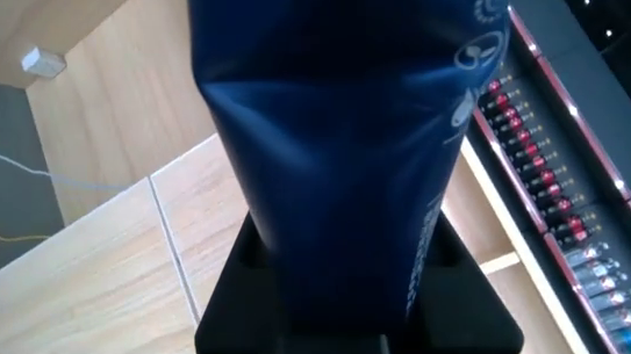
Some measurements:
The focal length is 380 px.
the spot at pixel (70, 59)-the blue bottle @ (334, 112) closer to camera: The blue bottle @ (334, 112)
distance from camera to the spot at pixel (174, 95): 99.8 centimetres
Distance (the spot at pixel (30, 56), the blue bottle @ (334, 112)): 135.8 centimetres
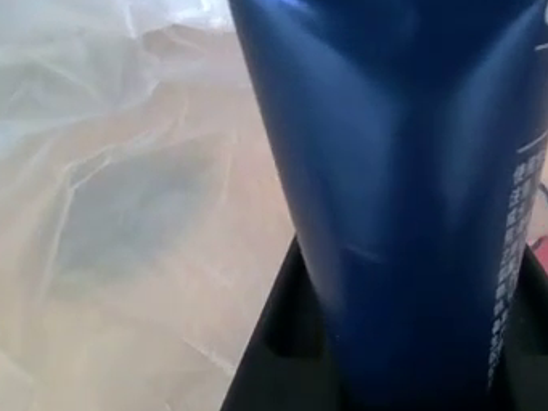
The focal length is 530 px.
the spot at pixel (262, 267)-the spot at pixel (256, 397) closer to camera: The spot at pixel (256, 397)
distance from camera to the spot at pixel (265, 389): 7.6 centimetres
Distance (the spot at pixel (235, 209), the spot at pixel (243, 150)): 2.1 centimetres
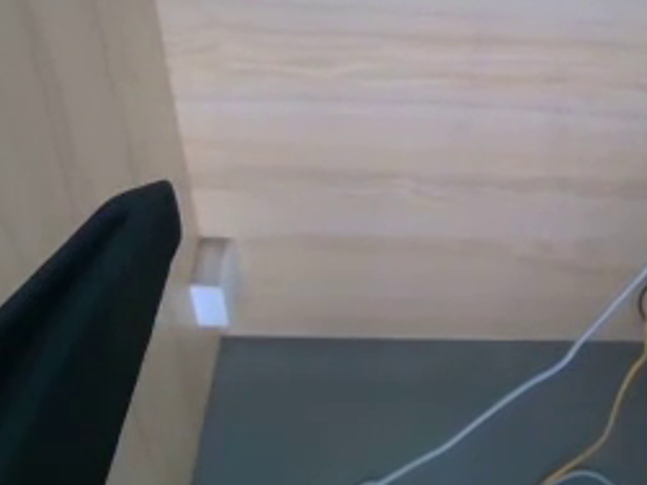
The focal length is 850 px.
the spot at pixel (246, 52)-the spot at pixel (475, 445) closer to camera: The spot at pixel (246, 52)
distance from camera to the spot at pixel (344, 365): 117.3 centimetres
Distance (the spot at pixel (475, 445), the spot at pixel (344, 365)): 20.5 centimetres
